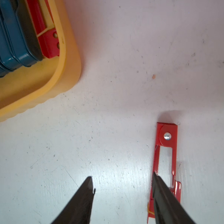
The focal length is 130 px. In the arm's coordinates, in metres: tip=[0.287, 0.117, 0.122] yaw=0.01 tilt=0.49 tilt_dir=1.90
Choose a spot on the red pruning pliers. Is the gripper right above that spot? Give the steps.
Red pruning pliers: pixel (165, 155)
Spot straight below the gripper: (138, 145)
Gap right in the image ≈ 0.044 m
Gap up in the image ≈ -0.013 m
Image right, in the arm's axes = (cos(yaw), sin(yaw)) = (cos(0.01), sin(0.01)) = (1.000, 0.010)
Image up, in the arm's axes = (-sin(yaw), cos(yaw)) = (-0.010, 1.000)
Move = gap right × image right + gap up × image up = 0.044 × (1.000, 0.010) + (-0.013) × (-0.010, 1.000) = (0.044, -0.013) m
Target = tip + move = (0.287, 0.117) + (0.044, -0.013) = (0.331, 0.104) m
Length of the move = √(0.044² + (-0.013)²) = 0.046 m
Lined up (within 0.02 m)? 0.046 ≥ 0.02, so no
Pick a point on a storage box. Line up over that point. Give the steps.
Storage box: pixel (70, 63)
Spot straight below the gripper: (138, 145)
Gap right in the image ≈ -0.083 m
Gap up in the image ≈ 0.107 m
Image right, in the arm's axes = (cos(yaw), sin(yaw)) = (cos(0.01), sin(0.01)) = (1.000, 0.010)
Image up, in the arm's axes = (-sin(yaw), cos(yaw)) = (-0.010, 1.000)
Move = gap right × image right + gap up × image up = -0.083 × (1.000, 0.010) + 0.107 × (-0.010, 1.000) = (-0.084, 0.106) m
Target = tip + move = (0.287, 0.117) + (-0.084, 0.106) = (0.203, 0.223) m
Length of the move = √((-0.084)² + 0.106²) = 0.135 m
Lined up already (within 0.02 m)? 0.135 ≥ 0.02, so no
